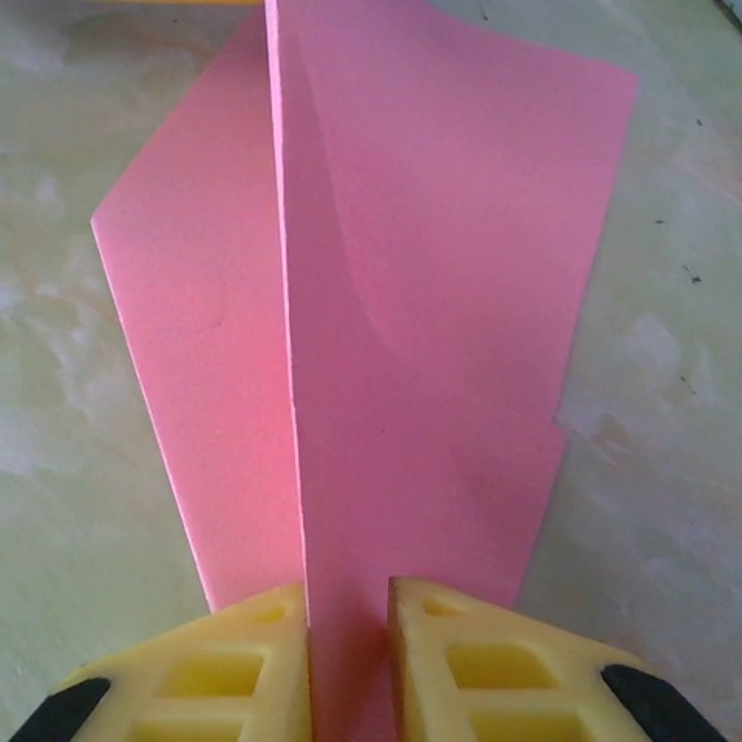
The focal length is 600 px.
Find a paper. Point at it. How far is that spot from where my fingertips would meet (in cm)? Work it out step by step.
Where the fingertips would meet: at (354, 607), depth ≈ 9.3 cm
Paper: at (442, 150), depth ≈ 13.8 cm
Forward = object depth − fingertip depth = 13.8 − 9.3 = 4.5 cm
Right of the fingertips ≈ 2.1 cm
Down from the fingertips ≈ -8.7 cm
Straight-line distance = √(forward² + right² + down²) = √(4.5² + 2.1² + (-8.7)²) = 10.0 cm
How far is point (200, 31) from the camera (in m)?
0.143
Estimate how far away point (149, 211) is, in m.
0.120
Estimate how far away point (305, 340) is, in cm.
11.5
